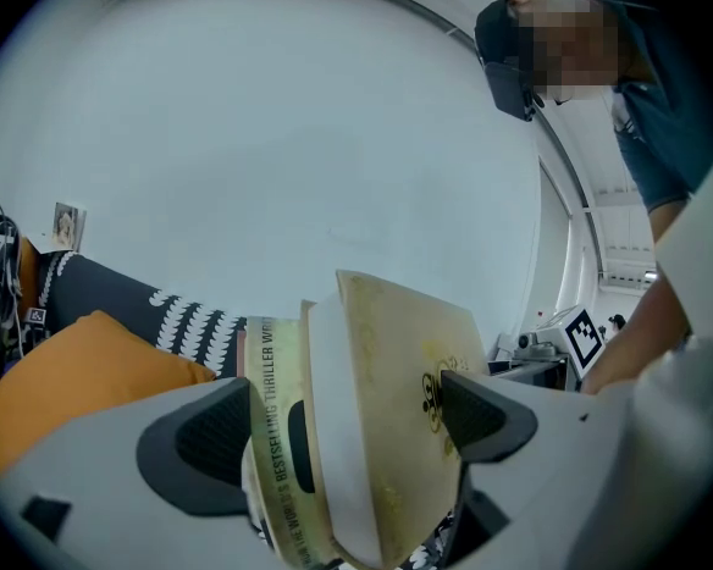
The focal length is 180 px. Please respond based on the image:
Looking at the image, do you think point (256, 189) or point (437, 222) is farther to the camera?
point (437, 222)

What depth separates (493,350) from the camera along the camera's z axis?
77.8 cm

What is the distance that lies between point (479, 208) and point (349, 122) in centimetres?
61.5

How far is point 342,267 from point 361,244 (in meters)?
0.090

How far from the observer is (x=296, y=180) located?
0.459 m

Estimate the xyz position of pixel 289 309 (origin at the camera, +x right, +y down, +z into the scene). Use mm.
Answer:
(-175, 65, 465)

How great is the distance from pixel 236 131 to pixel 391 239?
0.585m

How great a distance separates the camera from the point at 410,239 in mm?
581

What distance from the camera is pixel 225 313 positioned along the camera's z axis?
397 millimetres

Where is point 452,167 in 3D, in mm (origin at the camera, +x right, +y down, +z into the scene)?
(389, -471, 626)

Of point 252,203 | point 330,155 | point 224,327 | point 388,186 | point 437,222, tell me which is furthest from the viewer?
point 437,222

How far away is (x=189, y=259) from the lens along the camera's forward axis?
37.8 cm

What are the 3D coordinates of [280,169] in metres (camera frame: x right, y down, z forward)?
(-0.212, -0.328, 0.443)

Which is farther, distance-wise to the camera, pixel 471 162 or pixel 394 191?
pixel 471 162

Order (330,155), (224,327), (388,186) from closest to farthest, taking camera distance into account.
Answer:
(224,327) < (330,155) < (388,186)

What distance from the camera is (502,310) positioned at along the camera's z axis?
0.764 meters

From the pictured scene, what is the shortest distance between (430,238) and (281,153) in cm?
54.6

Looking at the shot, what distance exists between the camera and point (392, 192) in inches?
21.82

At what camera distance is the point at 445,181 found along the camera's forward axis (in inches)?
24.32

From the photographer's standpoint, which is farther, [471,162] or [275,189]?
[471,162]

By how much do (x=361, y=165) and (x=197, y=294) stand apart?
60.4cm

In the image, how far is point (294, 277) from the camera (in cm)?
46.8

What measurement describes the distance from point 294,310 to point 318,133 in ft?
1.767
